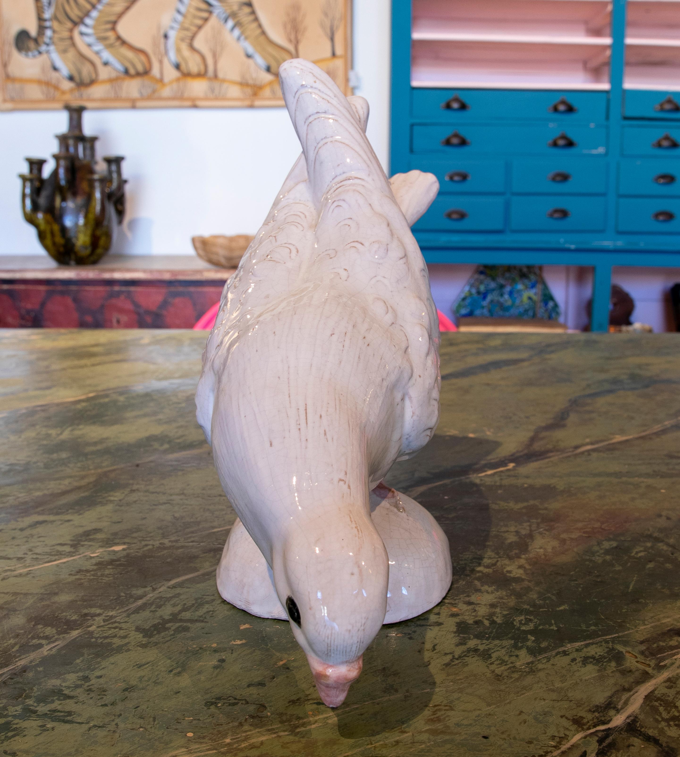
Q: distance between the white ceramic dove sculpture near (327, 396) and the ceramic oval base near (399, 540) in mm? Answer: 94
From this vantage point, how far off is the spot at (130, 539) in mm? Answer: 594
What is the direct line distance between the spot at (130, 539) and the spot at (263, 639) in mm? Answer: 96
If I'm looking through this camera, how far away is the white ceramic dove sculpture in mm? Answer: 525
